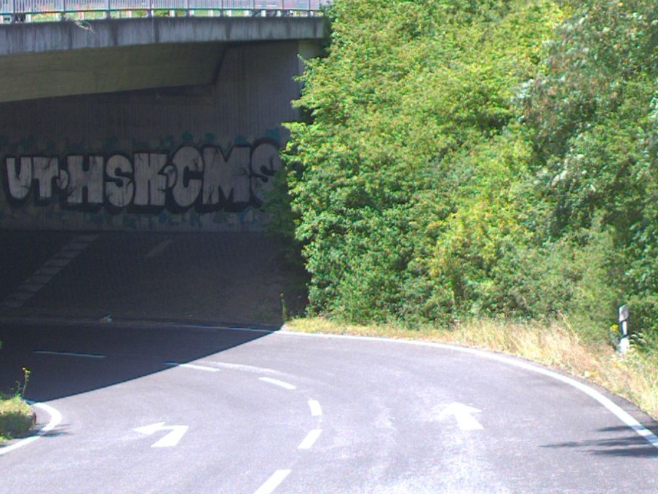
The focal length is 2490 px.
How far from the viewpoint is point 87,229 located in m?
62.5

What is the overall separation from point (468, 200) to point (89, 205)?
18.2m

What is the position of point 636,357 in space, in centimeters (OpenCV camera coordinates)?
(412, 147, 3341)

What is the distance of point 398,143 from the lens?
49.8m

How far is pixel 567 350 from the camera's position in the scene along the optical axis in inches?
1527

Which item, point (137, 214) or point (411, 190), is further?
point (137, 214)

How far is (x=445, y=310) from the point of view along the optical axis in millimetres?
48269

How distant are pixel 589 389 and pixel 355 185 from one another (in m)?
20.2

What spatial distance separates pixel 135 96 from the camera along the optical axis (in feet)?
206

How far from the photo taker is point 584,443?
23.3 metres

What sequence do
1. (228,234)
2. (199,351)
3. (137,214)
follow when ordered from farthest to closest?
(137,214), (228,234), (199,351)

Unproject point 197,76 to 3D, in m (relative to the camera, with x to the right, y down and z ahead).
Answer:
(-3.01, -3.88, 57.47)

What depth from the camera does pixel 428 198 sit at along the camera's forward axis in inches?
1929

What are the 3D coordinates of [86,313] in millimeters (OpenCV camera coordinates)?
(-5554, 1525, 57203)

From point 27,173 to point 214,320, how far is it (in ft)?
45.4

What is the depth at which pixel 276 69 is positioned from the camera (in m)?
59.6

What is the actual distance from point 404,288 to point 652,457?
92.8 feet

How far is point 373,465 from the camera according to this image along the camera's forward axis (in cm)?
2169

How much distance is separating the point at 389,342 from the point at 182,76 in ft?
44.3

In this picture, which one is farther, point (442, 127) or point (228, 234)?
point (228, 234)

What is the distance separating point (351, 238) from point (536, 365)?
49.3 feet

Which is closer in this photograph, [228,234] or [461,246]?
[461,246]

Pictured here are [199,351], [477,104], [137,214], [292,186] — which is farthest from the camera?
[137,214]
